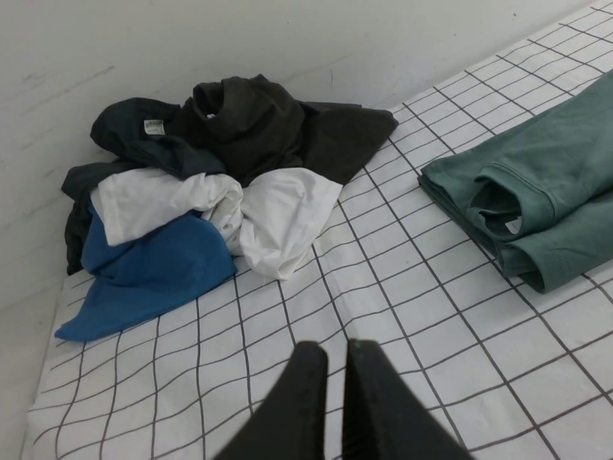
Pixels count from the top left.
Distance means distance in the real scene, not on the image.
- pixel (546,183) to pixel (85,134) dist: 58.1cm
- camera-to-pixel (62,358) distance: 67.7cm
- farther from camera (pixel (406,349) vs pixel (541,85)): pixel (541,85)
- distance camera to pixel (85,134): 77.6cm
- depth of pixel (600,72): 65.4cm
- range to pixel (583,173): 47.4cm
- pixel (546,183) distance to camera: 48.5cm
